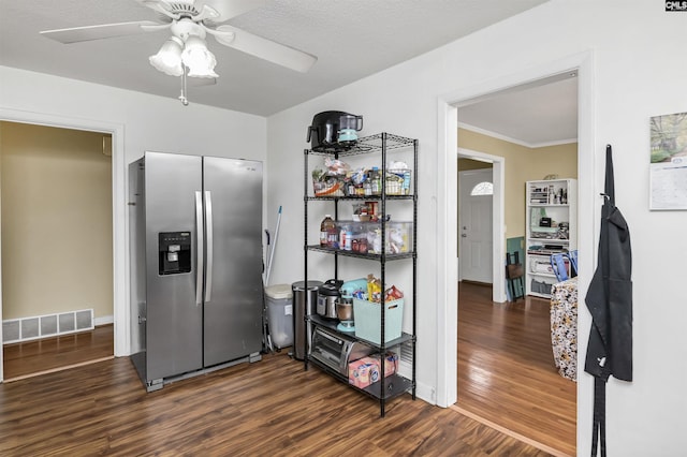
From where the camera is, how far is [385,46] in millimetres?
2561

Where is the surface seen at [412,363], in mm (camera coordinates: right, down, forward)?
(521, 1014, 2752)

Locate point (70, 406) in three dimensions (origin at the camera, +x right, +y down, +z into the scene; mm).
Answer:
(-1966, 1279, 2633)

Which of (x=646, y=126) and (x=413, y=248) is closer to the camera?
(x=646, y=126)

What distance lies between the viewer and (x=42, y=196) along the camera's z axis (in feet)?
13.2

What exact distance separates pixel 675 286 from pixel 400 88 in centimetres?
210

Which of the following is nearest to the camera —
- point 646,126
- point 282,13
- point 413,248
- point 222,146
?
point 646,126

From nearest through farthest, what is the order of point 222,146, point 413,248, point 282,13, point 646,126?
point 646,126 → point 282,13 → point 413,248 → point 222,146

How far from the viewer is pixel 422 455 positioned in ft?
6.87

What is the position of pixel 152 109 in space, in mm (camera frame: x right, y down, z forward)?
(-1908, -1188, 3662)

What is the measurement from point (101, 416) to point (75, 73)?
2.73 metres

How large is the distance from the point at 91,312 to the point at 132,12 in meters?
3.60

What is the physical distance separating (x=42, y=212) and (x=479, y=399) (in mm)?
4757

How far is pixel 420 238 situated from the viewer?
2.75 metres

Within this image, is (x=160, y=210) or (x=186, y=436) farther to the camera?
(x=160, y=210)

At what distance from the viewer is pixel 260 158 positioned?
4461 millimetres

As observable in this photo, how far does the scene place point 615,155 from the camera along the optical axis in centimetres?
179

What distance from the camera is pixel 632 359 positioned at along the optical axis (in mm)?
1758

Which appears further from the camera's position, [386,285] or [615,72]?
[386,285]

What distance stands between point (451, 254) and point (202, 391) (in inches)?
86.1

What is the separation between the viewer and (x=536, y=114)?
14.4ft

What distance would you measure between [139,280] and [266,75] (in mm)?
2069

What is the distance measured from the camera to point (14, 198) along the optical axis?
3873mm
